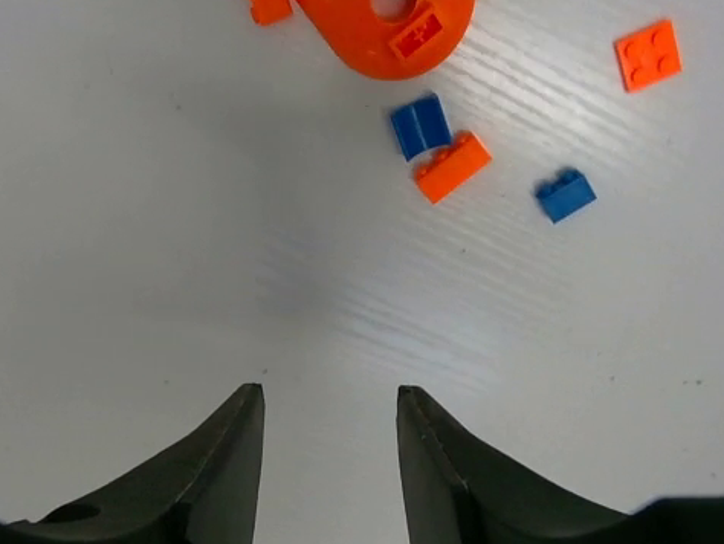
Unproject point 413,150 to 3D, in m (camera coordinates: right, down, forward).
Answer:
(0.016, -0.039, 0.196)

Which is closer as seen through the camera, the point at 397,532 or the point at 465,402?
the point at 465,402

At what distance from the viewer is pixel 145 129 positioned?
0.657ft

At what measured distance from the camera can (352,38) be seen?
0.18 m

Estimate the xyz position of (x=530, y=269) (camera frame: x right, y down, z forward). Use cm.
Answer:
(6.0, -0.1, 21.7)

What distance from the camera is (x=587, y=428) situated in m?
0.24

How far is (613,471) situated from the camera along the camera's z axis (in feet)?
0.82

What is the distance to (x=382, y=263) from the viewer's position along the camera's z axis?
0.22 meters

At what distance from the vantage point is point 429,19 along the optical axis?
171 mm

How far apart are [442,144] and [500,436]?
4.82 inches

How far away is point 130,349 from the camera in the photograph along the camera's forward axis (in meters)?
0.23

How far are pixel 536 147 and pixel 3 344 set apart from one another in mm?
215

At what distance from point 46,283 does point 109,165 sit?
2.18 inches

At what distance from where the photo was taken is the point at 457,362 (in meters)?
0.23

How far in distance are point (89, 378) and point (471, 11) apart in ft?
0.64

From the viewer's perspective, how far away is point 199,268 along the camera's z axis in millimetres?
219

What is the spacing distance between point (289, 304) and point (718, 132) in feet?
0.51

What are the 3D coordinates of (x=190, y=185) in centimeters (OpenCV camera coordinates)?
(-5.9, -3.0, 20.7)

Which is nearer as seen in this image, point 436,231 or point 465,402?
point 436,231

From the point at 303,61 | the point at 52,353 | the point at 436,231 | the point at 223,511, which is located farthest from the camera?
the point at 52,353

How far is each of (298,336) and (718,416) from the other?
0.17 metres

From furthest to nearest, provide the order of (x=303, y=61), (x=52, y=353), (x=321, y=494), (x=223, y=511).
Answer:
(x=321, y=494) → (x=52, y=353) → (x=303, y=61) → (x=223, y=511)

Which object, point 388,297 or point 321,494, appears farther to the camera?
point 321,494
